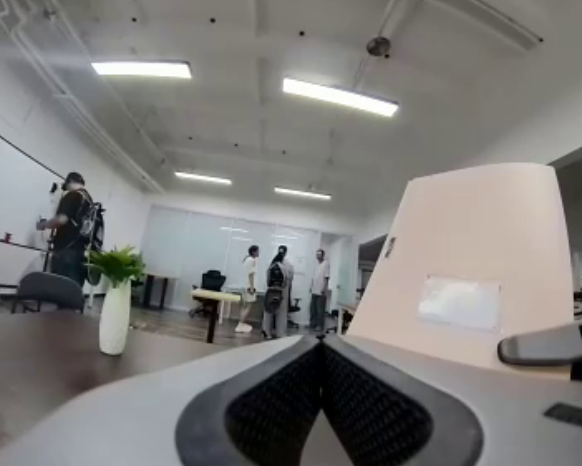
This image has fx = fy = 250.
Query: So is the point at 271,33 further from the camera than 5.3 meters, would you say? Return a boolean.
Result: false
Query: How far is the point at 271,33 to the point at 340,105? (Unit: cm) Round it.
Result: 153 centimeters
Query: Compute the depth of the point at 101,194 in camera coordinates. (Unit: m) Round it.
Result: 4.23 meters
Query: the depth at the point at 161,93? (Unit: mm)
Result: 3757 millimeters
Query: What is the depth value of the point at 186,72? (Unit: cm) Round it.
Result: 219 centimeters
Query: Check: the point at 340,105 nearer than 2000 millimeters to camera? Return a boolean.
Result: false
